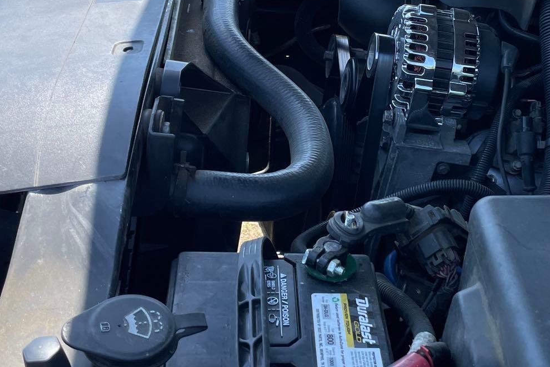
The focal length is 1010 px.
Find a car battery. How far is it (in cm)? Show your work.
Position in the image: (271, 332)
Opposite edges: (177, 346), (383, 321)
Apparent size = sqrt((383 - 177)^2 + (346 - 321)^2) = 208 px
Physical size: about 18.3 cm
Distance from the camera = focal length * physical size / apparent size = 1010 * 18.3 / 208 = 88.9 cm
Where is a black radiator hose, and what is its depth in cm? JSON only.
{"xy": [261, 90], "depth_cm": 119.1}
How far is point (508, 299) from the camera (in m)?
0.792
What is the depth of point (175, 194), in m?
1.005
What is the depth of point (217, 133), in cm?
120.4
